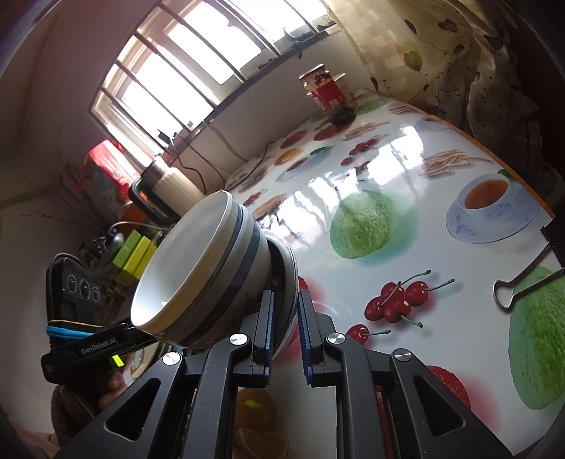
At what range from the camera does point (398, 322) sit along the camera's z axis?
12.2 cm

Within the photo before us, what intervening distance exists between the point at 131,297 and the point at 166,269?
0.820 meters

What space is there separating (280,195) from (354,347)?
0.313m

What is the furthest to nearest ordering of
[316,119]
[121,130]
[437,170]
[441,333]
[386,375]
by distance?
[121,130] > [316,119] > [437,170] > [441,333] > [386,375]

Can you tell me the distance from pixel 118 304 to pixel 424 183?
1.219m

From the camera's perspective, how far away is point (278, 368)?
15.8 cm

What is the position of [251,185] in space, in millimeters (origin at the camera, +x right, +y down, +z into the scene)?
(-72, -128, 501)

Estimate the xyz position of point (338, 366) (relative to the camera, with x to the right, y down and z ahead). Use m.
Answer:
(0.020, 0.046, 0.068)

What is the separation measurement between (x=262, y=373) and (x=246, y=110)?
2.398 ft

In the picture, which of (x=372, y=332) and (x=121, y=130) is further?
(x=121, y=130)

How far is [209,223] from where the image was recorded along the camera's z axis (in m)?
0.162

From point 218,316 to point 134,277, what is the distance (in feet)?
2.277

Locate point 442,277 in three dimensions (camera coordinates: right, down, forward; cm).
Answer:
(10.9, 2.6, 11.8)

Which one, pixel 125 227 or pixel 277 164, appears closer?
pixel 277 164

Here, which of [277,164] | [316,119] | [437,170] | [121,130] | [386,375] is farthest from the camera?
[121,130]

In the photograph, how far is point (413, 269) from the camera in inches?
5.41

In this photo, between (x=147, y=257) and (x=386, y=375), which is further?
(x=147, y=257)

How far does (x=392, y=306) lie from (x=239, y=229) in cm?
11.3

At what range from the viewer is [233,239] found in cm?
10.9

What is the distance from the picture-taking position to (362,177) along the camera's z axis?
24.5 cm

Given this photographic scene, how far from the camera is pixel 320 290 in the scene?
0.607 feet

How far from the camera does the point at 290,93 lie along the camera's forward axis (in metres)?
0.561

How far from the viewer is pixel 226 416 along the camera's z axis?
4.4 cm
